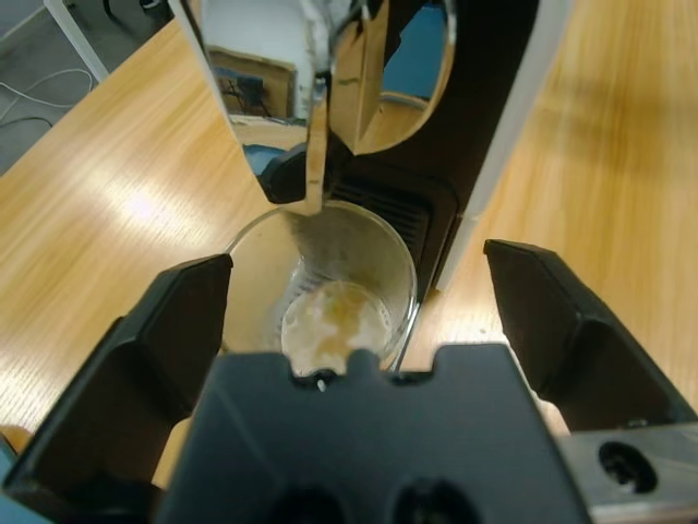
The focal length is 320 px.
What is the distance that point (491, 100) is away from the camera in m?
0.075

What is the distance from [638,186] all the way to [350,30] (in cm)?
30.1

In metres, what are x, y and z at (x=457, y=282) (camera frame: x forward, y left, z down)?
(0.228, -0.071, -0.001)

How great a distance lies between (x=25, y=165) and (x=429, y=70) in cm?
41.0

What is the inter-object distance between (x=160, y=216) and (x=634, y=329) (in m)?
0.355

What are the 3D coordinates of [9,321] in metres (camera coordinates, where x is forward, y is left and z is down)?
(0.231, 0.256, 0.028)

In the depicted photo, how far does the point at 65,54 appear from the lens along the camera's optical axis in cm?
173.6

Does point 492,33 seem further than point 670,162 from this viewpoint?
No

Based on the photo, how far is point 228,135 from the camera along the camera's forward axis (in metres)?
0.301

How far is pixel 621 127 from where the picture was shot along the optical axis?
28.3 centimetres

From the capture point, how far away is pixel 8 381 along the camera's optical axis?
21.2 cm

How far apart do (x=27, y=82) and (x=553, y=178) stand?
256.9 centimetres

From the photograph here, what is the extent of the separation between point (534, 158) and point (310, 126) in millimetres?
271

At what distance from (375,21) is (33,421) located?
288 mm

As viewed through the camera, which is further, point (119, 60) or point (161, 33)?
point (119, 60)

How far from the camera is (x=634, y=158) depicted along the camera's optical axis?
266 millimetres

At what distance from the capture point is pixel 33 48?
1.804 m

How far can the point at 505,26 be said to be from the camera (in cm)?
6.1

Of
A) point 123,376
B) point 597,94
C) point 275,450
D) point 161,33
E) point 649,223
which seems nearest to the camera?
point 275,450

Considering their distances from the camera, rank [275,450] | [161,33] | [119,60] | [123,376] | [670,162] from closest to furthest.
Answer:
1. [275,450]
2. [123,376]
3. [670,162]
4. [161,33]
5. [119,60]

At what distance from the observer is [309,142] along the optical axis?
0.225ft

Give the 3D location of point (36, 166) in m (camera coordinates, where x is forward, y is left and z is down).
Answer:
(0.296, 0.302, -0.110)

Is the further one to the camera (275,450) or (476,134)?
(476,134)
